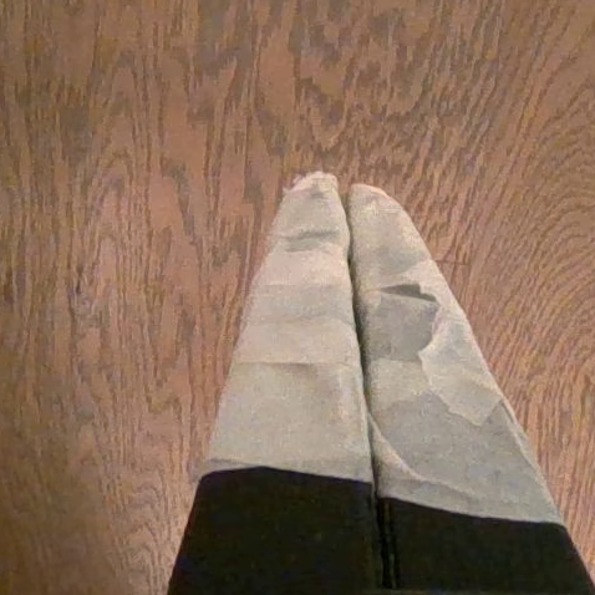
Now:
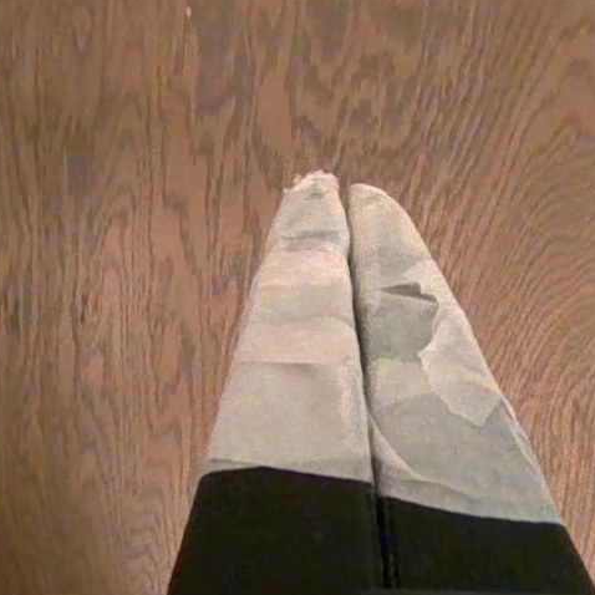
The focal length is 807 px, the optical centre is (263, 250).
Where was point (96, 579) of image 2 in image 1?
[95, 552]
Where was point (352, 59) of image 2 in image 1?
[361, 17]
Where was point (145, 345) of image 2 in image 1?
[142, 317]
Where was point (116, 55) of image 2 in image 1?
[110, 12]
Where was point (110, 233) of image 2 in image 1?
[105, 201]
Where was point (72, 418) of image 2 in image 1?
[69, 392]
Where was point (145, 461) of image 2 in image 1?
[143, 435]
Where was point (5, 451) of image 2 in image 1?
[0, 424]
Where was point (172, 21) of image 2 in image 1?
out of view
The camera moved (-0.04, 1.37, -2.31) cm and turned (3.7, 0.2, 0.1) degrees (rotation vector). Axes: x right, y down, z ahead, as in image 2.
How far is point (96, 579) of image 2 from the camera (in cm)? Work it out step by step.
Match in image 1: (95, 552)
Lens distortion: small
Without the rotation = (95, 552) rotated by (-3.7, -0.2, -0.1) degrees = (88, 614)
Parallax in y = 614 - 579 = 35 px
Pixels from centre = 614 - 250 = 364 px
Depth = (focal length · move down - pixels from centre · move ahead) / parallax = (807 · 1.37 - 364 · (-2.31)) / 35 = (1105.59 - (-840.84)) / 35 = 1946.43 / 35 = 55.6 cm
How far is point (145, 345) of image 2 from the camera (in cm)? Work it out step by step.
Match in image 1: (142, 317)
Lens distortion: small
Without the rotation = (142, 317) rotated by (-3.7, -0.2, -0.1) degrees = (138, 370)
Parallax in y = 370 - 345 = 25 px
Pixels from centre = 370 - 250 = 120 px
Depth = (focal length · move down - pixels from centre · move ahead) / parallax = (807 · 1.37 - 120 · (-2.31)) / 25 = (1105.59 - (-277.2)) / 25 = 1382.79 / 25 = 55.3 cm
